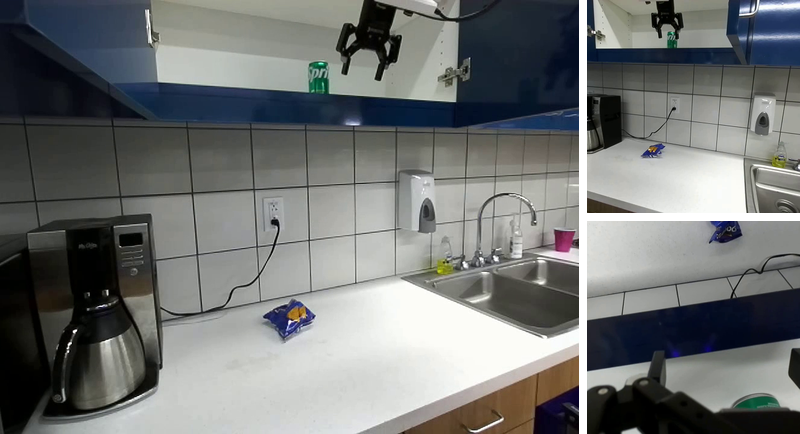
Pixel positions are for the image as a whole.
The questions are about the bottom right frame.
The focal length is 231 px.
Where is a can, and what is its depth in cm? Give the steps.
Location: (758, 402)
Edge pixels: (733, 402), (777, 400)
Size in pixels = √((777 - 733)² + (402 - 400)²) = 44 px
True size ≈ 4.9 cm
Distance from the camera = focal length × true size / size in pixels = 231 × 4.9 / 44 = 25.7 cm
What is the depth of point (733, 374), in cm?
23.4
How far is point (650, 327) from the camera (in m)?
0.236
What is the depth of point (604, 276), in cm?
84.4
